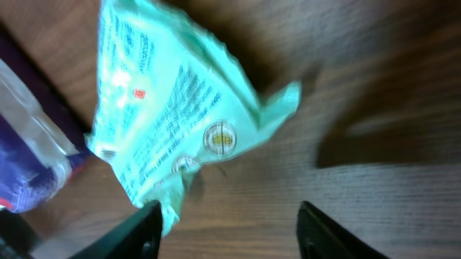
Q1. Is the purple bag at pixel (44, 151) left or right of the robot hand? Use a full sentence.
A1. Relative to the end effector, the purple bag falls on the left.

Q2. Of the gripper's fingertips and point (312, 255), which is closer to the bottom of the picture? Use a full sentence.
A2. Point (312, 255) is nearer the bottom of the picture than the gripper's fingertips.

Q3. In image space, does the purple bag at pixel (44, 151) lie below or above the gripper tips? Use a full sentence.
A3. In the image, the purple bag at pixel (44, 151) is above the gripper tips.

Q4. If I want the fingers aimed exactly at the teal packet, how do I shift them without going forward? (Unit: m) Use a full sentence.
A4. Getting the TCP in line with the teal packet takes 0.016 m to the left and 0.039 m up.

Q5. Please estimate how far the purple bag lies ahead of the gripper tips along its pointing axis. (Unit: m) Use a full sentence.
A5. Along the gripper's pointing direction, the purple bag lies ahead of the fingertips by 0.063 m.

